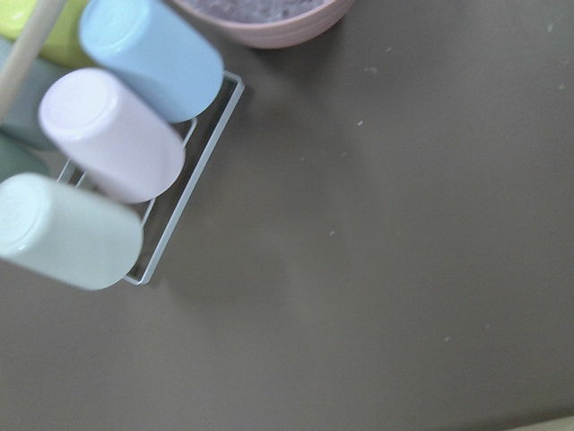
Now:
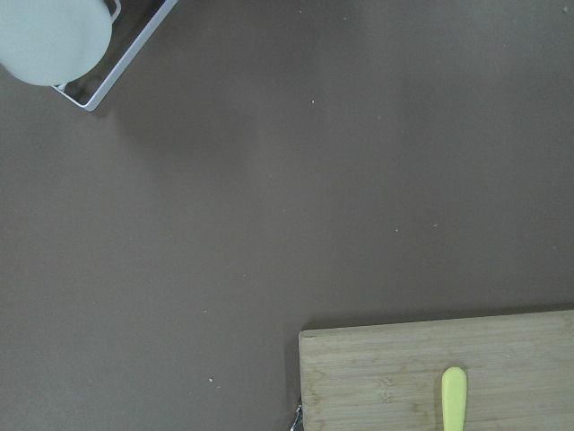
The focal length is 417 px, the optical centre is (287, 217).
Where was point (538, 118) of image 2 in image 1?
[498, 245]
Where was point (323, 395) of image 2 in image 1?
out of view
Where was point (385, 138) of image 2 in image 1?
[341, 299]
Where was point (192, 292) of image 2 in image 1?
out of view
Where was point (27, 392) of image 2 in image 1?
out of view
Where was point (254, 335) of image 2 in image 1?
out of view
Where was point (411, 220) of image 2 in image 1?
[387, 378]
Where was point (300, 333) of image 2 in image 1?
out of view
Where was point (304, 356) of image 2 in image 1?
out of view
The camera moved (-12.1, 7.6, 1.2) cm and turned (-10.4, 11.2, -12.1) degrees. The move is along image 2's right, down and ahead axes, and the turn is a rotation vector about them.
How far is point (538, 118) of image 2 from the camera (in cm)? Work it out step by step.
Match in image 1: (498, 245)
Lens distortion: small
Without the rotation = (498, 245) rotated by (10.4, -11.2, 12.1) degrees = (402, 202)
Disparity in x = 402 - 538 = -136 px
Pixels from centre = 402 - 287 = 115 px
Depth = (focal length × move right - pixels from centre × move ahead) / disparity = (417 × (-12.1) - 115 × 1.2) / (-136) = (-5045.7 - 138) / (-136) = -5183.7 / (-136) = 38.1 cm
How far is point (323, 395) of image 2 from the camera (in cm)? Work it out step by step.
Match in image 1: out of view, so can't triangulate
Depth ≈ 35.4 cm
